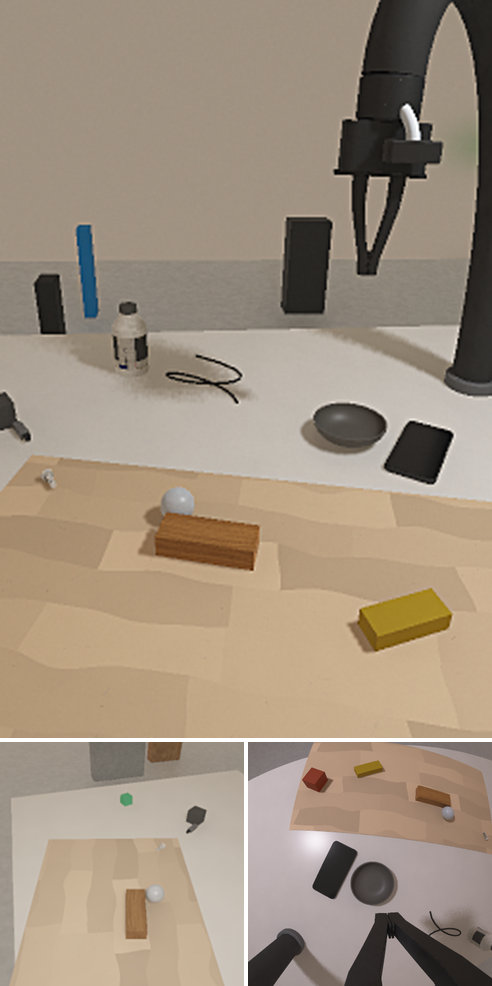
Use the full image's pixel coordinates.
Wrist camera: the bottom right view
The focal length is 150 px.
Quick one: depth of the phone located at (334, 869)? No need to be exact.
374 mm
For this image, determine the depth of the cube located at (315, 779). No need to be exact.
336 mm
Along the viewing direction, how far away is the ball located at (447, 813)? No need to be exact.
363 mm
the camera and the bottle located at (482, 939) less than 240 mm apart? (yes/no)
no
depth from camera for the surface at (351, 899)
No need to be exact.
383 mm
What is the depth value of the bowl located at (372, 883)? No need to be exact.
382 mm
